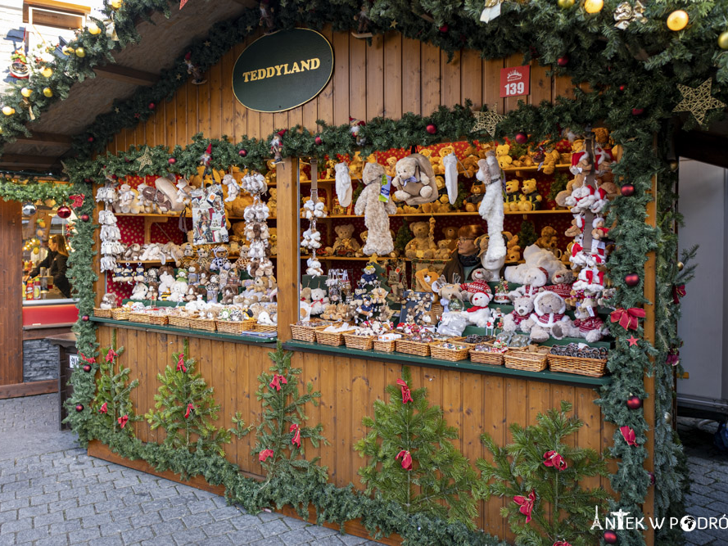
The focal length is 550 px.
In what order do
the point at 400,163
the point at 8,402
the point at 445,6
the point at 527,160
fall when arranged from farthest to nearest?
the point at 8,402
the point at 527,160
the point at 400,163
the point at 445,6

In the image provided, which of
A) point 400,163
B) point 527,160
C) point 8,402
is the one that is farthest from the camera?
point 8,402

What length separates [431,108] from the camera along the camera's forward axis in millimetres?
3590

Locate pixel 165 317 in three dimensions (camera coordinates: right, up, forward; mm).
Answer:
(-1856, -412, 5102)

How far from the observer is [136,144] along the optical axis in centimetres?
526

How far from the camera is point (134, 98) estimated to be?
202 inches

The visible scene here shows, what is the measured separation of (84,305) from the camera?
561 cm

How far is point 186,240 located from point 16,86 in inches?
118

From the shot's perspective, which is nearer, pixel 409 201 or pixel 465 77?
pixel 465 77

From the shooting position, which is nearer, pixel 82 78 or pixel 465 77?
pixel 465 77

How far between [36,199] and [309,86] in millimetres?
4202

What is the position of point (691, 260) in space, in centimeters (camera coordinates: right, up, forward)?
(341, 13, 581)

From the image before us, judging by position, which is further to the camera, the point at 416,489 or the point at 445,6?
the point at 416,489

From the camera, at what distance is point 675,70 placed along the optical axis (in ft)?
7.99

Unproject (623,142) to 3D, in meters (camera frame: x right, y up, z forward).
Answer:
(1.35, 0.68, 2.90)

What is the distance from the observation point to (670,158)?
318 cm

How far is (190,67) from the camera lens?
4672 millimetres

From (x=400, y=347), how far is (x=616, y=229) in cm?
154

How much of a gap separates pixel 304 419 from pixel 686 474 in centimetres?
270

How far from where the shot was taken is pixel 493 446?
133 inches

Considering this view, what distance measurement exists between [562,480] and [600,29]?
2.35 m

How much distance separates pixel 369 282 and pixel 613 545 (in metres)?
2.76

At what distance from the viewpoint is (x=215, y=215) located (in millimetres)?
5123
